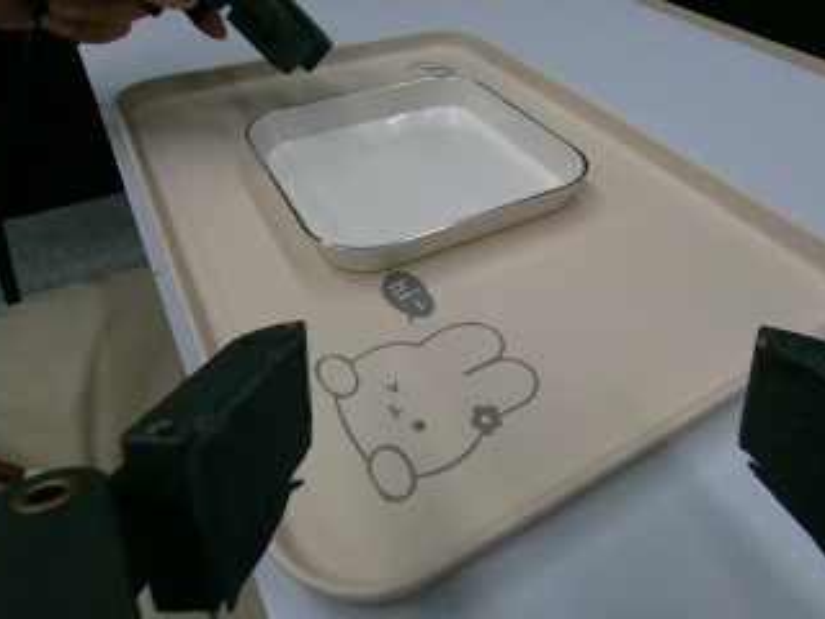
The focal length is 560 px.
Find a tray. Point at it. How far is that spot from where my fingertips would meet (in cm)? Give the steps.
Where the fingertips would meet: at (515, 341), depth ≈ 11.2 cm
Tray: at (413, 163), depth ≈ 32.1 cm
Forward = object depth - fingertip depth = 32.1 - 11.2 = 20.9 cm
Right of the fingertips ≈ -4.1 cm
Down from the fingertips ≈ -9.0 cm
Distance = √(forward² + right² + down²) = √(20.9² + (-4.1)² + (-9.0)²) = 23.1 cm
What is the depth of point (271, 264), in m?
0.256
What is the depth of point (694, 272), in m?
0.260
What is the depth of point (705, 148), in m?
0.351
